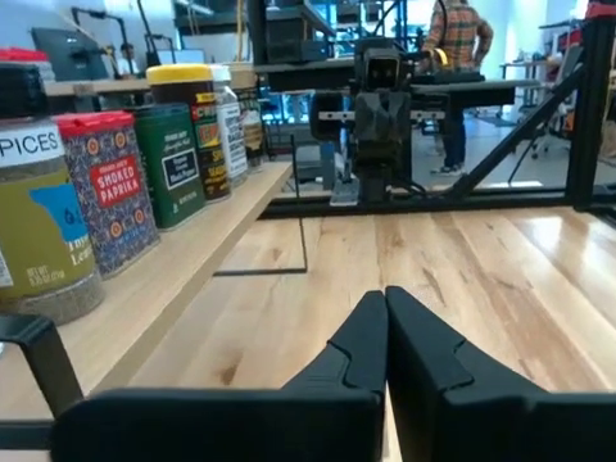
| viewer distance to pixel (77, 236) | 7.8 in |
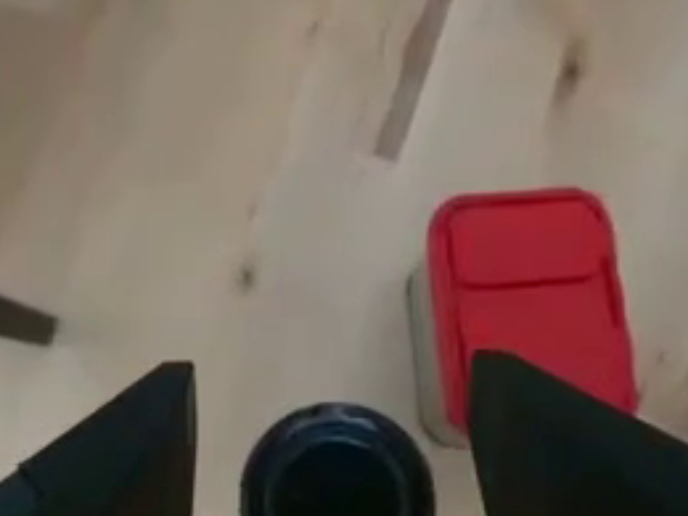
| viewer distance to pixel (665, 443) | 3.2 in |
